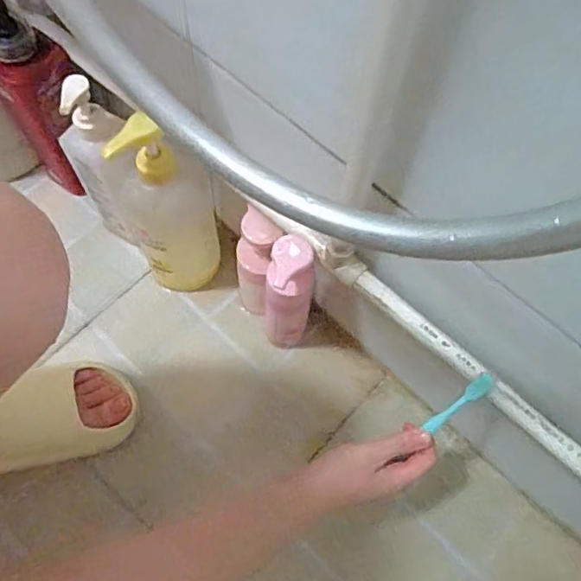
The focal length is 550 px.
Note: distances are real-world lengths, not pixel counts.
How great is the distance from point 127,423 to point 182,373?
0.092m

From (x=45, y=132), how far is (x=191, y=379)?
32.9cm

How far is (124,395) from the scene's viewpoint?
1.926ft

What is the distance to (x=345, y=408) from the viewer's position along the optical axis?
0.628 meters

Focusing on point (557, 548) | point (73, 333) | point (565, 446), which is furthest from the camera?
point (73, 333)

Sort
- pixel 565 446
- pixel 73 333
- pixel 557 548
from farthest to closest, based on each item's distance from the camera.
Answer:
pixel 73 333 > pixel 557 548 > pixel 565 446

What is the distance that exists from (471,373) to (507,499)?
0.694 feet

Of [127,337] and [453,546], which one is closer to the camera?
[453,546]

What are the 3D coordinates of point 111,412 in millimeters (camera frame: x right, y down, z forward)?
(-186, 127, 576)

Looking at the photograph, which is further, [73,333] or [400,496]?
[73,333]

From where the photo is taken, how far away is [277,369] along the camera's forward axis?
64.8 centimetres

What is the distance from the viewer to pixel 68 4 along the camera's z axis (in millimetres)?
221

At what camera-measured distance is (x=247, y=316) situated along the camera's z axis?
66.7 cm

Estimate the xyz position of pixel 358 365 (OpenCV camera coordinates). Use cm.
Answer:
(7.9, 8.7, 64.6)

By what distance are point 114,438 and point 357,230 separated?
1.477 feet

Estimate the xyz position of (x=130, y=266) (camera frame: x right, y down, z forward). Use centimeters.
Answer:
(-19.9, -2.9, 68.7)

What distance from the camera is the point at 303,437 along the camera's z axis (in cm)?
61.9

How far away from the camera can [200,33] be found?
1.464 feet

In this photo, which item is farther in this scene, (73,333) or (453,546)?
(73,333)

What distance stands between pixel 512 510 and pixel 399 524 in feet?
0.385

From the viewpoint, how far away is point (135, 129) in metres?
0.451

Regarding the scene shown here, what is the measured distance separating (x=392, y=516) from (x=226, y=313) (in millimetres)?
292

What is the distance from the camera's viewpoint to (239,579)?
0.563 meters
